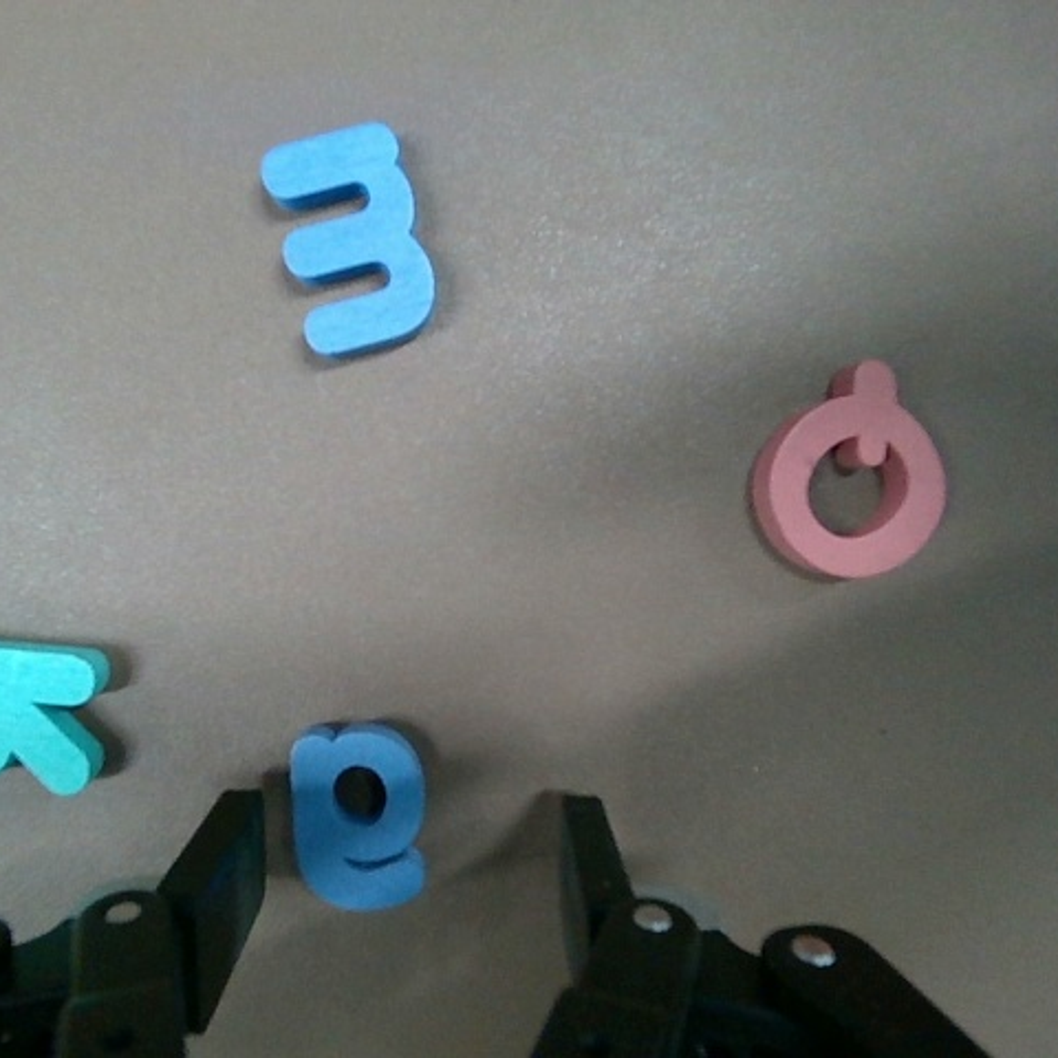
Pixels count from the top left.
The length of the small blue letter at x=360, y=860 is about 34mm.
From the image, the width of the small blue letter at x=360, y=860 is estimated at 23mm.
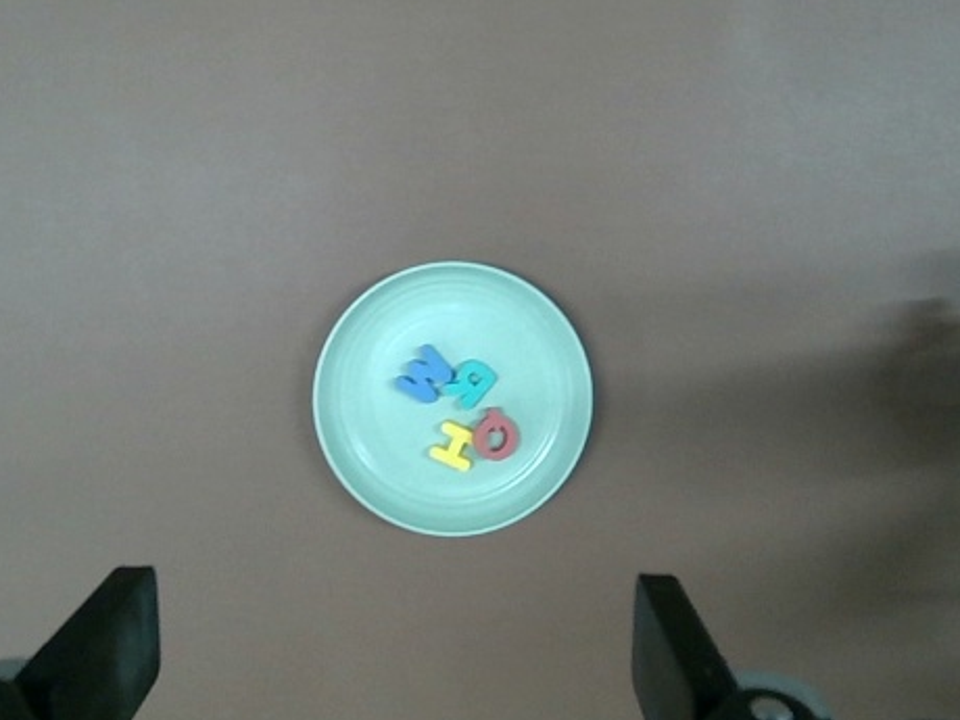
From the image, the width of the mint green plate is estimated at 200mm.
